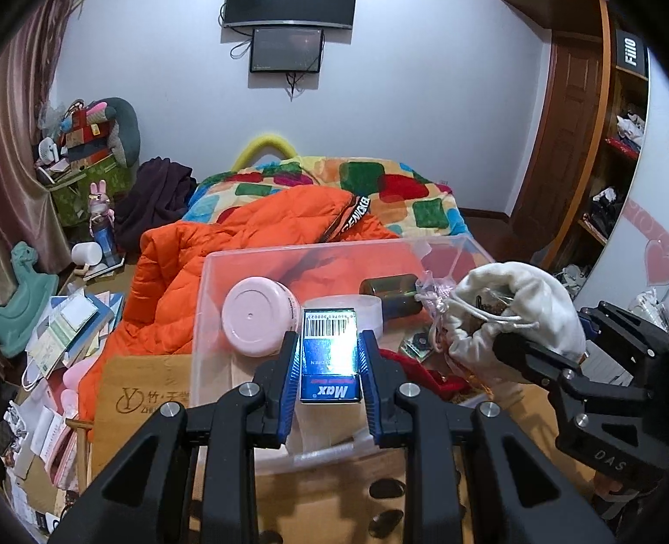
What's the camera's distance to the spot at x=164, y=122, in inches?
approximately 46.9 inches

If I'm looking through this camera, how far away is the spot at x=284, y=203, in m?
approximately 0.329 meters

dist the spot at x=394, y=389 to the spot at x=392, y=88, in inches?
approximately 70.7 inches

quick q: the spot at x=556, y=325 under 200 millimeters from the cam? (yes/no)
yes

